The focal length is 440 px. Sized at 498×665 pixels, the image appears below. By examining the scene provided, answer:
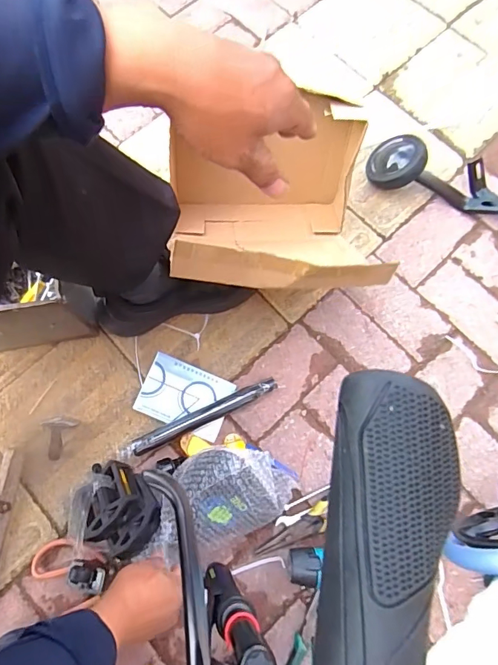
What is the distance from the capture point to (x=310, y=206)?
84.8cm

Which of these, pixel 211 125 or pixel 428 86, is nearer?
pixel 211 125

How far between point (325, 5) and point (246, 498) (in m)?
1.114

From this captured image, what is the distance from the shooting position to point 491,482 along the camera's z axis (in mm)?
747

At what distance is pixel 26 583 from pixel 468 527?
2.051 ft

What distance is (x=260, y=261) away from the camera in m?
0.573

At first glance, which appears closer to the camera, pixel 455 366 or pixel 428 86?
pixel 455 366

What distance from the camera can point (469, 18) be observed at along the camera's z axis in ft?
3.382

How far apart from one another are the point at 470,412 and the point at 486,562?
0.300m

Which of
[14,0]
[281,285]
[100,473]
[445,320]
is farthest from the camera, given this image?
[445,320]

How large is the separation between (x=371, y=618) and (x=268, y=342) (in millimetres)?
641

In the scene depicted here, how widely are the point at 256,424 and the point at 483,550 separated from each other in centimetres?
33.9

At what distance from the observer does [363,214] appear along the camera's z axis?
2.829 feet

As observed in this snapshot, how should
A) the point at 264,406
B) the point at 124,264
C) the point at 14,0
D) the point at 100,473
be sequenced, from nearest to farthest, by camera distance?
the point at 14,0
the point at 124,264
the point at 100,473
the point at 264,406

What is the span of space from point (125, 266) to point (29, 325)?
0.677ft

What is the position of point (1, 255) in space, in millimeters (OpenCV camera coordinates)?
(-237, -74, 398)

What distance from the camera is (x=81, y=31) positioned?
0.233 metres

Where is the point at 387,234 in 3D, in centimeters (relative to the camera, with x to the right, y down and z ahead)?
(26.5, -19.3, 85.5)

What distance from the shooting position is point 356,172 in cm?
88.7

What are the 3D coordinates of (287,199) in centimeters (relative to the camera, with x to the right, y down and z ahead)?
(7.4, -26.4, 85.5)

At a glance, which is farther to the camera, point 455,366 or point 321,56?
point 321,56

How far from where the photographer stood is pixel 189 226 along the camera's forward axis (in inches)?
30.48

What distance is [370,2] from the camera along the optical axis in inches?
40.63
